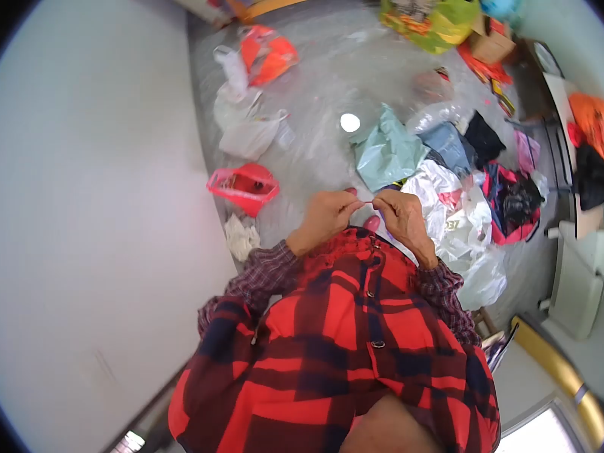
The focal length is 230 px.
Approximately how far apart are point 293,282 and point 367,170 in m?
0.841

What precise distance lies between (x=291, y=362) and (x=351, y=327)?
9.2 centimetres

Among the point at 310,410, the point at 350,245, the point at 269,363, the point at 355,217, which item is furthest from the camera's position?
the point at 355,217

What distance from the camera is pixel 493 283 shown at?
886 millimetres

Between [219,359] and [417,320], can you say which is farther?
[417,320]

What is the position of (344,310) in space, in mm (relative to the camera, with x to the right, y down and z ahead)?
(50, 99, 262)

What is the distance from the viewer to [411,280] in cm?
39.3

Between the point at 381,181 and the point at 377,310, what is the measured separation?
896 millimetres

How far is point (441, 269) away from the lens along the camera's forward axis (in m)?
0.329

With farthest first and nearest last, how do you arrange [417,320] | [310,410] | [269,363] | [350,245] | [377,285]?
[350,245], [377,285], [417,320], [269,363], [310,410]

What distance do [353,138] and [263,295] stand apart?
3.168ft

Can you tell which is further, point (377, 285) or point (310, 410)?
point (377, 285)

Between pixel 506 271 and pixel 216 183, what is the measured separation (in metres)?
1.715

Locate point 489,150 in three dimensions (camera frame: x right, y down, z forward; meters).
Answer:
(1.086, -0.459, 0.983)

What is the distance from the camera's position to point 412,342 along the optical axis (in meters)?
0.220

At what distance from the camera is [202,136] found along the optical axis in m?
1.314

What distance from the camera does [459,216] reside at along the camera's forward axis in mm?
1020

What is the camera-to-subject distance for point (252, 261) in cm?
40.3

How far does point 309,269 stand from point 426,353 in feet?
0.815

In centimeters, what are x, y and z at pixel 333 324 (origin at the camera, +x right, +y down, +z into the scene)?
(3.3, 10.4, 23.2)

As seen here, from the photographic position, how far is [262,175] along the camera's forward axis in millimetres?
1156

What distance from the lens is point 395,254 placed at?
0.438 m

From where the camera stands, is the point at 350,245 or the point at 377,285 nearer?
the point at 377,285
